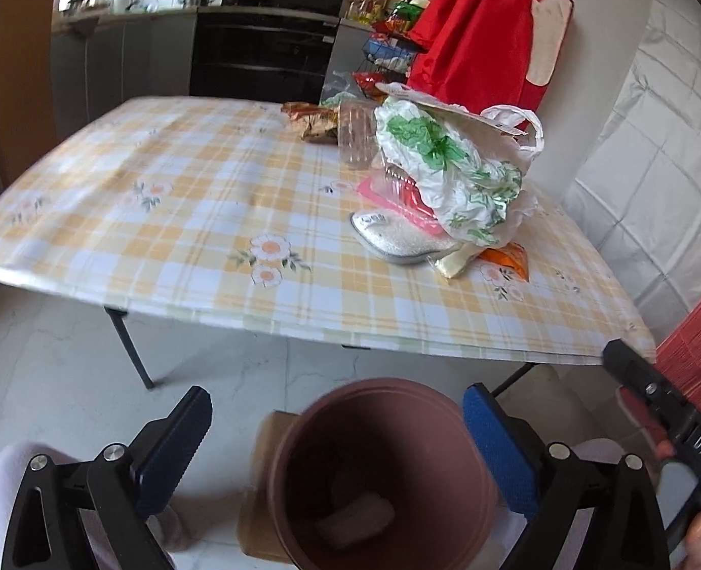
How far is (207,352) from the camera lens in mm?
702

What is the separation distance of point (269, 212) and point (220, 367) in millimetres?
507

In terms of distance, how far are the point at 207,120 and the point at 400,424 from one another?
603 mm

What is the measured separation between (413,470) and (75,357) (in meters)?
0.820

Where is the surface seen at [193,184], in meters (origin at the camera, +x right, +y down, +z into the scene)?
(-0.189, -0.124, 0.330)

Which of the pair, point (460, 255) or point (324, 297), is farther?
point (460, 255)

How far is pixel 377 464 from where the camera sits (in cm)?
45.0

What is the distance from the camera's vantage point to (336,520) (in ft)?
1.145

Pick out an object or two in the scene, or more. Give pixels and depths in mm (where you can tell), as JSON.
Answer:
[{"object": "checked tablecloth", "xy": [159, 213], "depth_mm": 281}, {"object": "brown round bin", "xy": [378, 385], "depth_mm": 344}, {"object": "red garment", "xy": [479, 27]}, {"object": "pale wrapper", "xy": [354, 518], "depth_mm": 363}, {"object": "brown snack wrapper", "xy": [312, 120], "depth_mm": 445}, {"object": "clear cup", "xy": [354, 132]}]

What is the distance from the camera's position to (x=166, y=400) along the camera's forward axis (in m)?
0.583

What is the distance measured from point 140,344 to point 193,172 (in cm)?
53.4

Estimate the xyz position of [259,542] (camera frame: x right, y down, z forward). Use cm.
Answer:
(-14.2, 41.5, 36.0)

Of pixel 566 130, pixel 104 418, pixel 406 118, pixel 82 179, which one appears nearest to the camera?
pixel 406 118

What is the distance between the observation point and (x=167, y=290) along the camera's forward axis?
0.738 ft

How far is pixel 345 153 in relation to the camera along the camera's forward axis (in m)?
0.445

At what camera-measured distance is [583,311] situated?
15.32 inches

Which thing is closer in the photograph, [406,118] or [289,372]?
[406,118]

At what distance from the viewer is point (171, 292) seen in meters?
0.225
